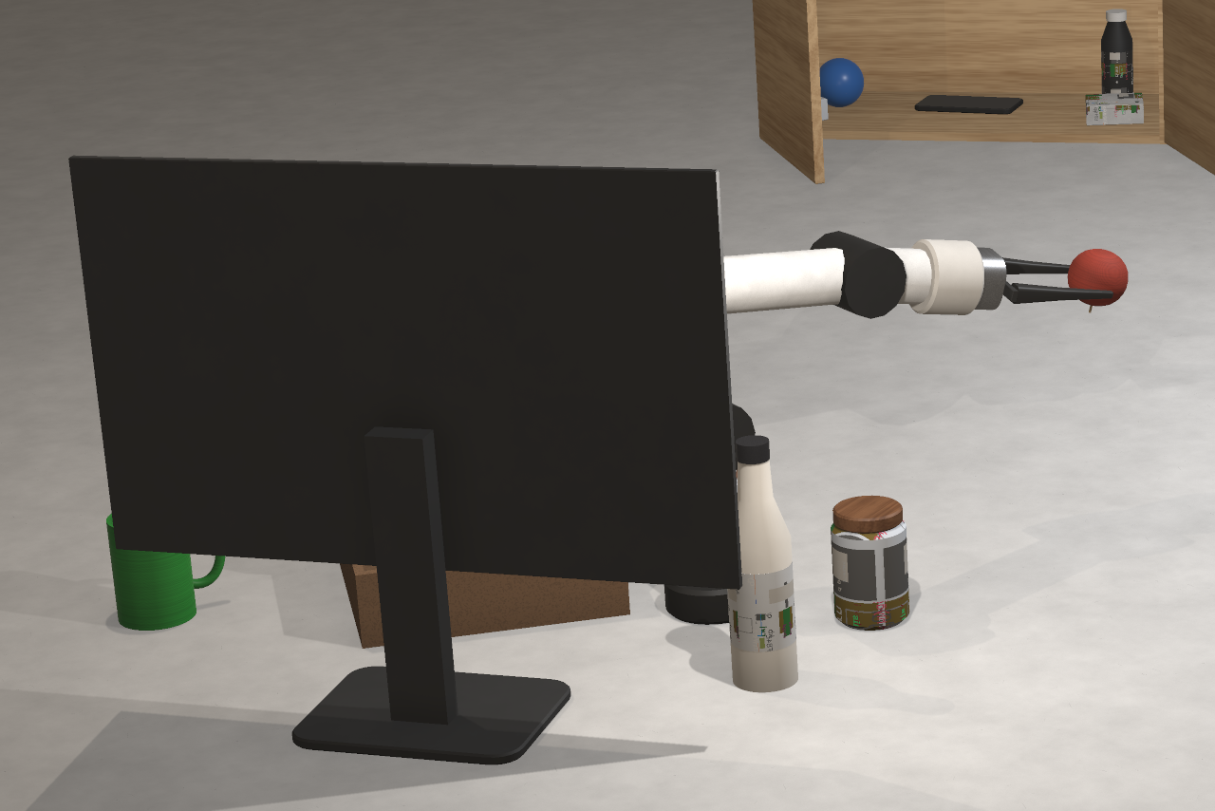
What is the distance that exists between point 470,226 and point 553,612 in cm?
51.2

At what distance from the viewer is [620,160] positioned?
15.951 feet

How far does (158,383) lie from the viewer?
9.732 feet

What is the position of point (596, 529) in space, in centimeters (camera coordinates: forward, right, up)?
(286.9, -0.9, -10.7)

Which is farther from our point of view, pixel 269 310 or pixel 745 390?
pixel 745 390

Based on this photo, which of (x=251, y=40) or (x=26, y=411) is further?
(x=251, y=40)

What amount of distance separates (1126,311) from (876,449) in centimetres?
55.2

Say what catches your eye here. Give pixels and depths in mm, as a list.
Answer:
- monitor (416, 395): 2884 mm
- bottle (762, 580): 2963 mm

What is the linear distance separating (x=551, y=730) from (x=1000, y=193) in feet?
5.923

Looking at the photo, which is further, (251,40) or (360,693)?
(251,40)

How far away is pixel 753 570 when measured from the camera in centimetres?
296.1

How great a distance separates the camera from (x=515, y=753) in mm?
2891

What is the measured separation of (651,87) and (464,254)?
2.504 m

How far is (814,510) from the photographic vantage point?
11.258 ft

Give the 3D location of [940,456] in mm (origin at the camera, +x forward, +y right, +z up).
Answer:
(3562, 358, -55)

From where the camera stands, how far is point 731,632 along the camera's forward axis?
300.2cm

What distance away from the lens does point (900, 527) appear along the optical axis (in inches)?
122.07

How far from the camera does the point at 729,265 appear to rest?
3.101 meters
